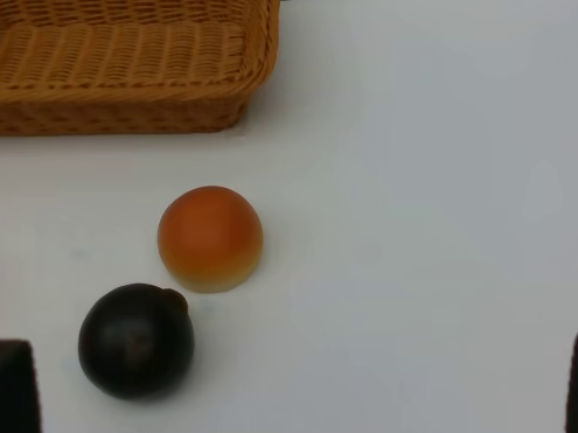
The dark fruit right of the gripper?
no
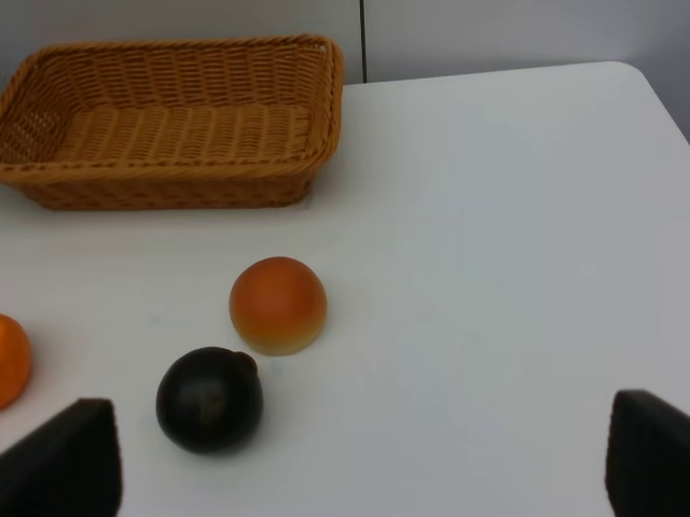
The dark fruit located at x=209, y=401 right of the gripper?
no
